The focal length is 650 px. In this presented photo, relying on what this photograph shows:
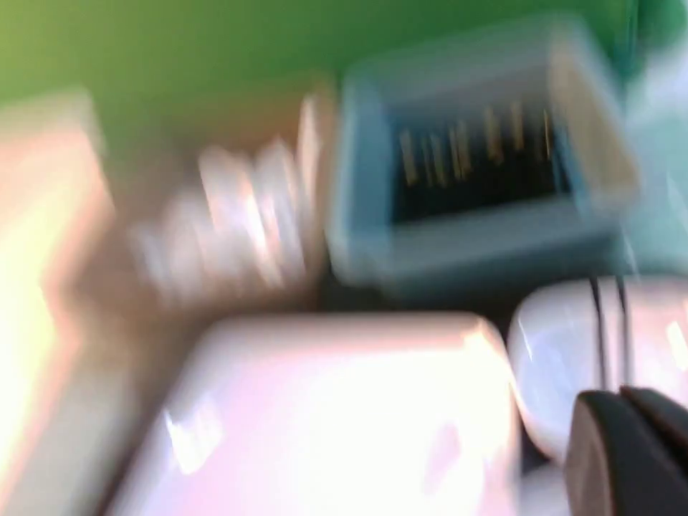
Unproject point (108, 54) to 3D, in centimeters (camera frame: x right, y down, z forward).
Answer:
(-23.6, -20.4, 67.5)

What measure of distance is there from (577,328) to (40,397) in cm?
42.8

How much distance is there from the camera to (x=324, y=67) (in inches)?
26.28

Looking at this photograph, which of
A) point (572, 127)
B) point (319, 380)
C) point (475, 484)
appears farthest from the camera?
point (572, 127)

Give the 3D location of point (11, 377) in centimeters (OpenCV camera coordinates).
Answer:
(-26.1, 9.4, 52.8)

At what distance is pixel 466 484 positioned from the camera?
0.377m

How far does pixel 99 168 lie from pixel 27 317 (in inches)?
7.95

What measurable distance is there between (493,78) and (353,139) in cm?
15.8

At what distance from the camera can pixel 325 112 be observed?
2.129 ft

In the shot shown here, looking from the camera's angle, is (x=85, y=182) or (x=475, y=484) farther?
(x=85, y=182)

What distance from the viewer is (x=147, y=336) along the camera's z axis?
0.560 meters

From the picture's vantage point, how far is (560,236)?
44.3cm

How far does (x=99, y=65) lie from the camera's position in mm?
685

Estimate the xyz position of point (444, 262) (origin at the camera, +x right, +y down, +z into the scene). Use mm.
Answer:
(72, 3, 464)

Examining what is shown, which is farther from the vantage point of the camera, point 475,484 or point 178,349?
point 178,349

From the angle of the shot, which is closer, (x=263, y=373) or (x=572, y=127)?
(x=263, y=373)

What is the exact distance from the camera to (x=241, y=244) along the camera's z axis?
551 mm

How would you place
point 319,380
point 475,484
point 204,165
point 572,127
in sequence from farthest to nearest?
point 204,165 → point 572,127 → point 319,380 → point 475,484

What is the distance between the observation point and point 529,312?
0.453 metres

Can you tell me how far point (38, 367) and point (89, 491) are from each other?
14.5 centimetres

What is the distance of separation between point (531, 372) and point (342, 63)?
1.277 ft

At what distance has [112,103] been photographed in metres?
0.718

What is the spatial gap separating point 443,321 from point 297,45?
0.335 m
